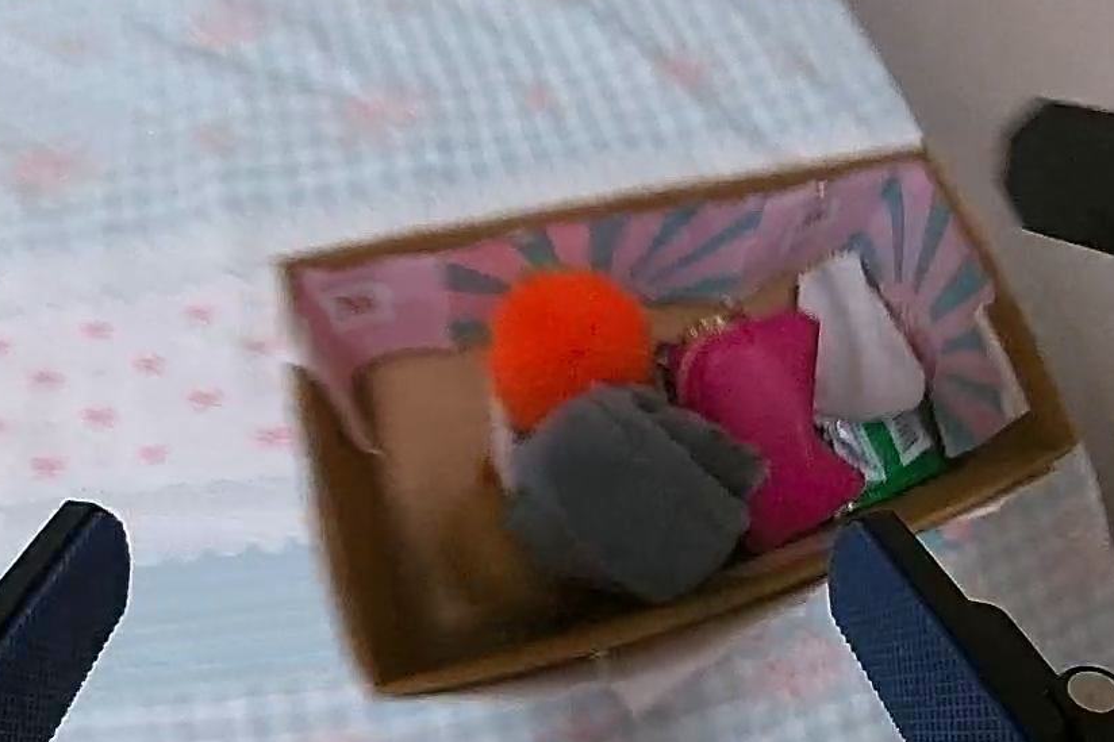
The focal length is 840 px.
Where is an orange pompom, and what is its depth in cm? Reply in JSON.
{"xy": [571, 333], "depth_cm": 34.2}
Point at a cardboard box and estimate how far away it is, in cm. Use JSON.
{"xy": [430, 637], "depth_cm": 35.0}
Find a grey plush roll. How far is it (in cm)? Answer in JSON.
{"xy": [622, 507], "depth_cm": 29.0}
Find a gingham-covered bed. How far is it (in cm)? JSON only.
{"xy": [75, 100], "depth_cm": 47.8}
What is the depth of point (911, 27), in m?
0.70
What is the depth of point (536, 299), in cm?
35.2
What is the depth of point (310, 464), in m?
0.30
